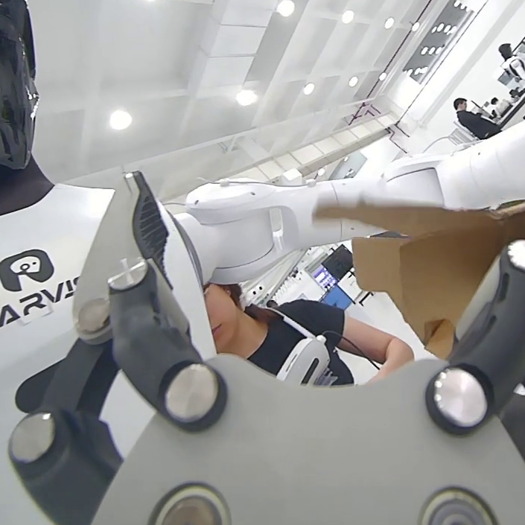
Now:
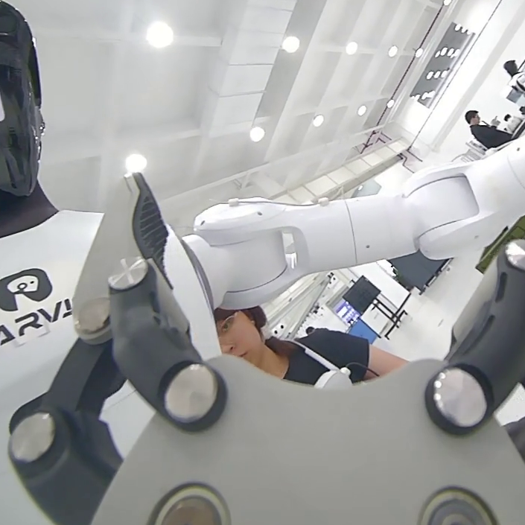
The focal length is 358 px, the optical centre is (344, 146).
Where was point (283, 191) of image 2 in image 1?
[269, 157]
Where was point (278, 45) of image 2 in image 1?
[272, 7]
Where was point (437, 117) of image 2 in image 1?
[428, 93]
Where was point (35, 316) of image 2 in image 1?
[38, 297]
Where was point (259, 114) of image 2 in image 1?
[249, 77]
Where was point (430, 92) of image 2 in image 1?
[423, 68]
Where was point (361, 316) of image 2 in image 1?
[338, 283]
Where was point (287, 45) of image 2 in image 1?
[281, 8]
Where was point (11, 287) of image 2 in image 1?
[14, 267]
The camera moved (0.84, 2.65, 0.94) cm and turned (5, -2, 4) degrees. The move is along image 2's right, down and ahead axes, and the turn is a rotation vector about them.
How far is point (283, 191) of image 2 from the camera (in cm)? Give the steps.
Same point in image 1: (269, 157)
Lens distortion: small
With the camera's turn undone = (269, 157) rotated by (-5, 2, -4) degrees = (284, 193)
Parallax in y = 193 - 191 = 2 px, too small to triangulate
Depth by eye ≈ 583.9 cm
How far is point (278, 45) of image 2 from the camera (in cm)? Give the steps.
Same point in image 1: (272, 7)
Lens distortion: small
With the camera's turn undone = (272, 7) rotated by (-5, 2, -4) degrees = (279, 47)
Parallax in y = 47 - 45 = 2 px, too small to triangulate
Depth by eye ≈ 436.7 cm
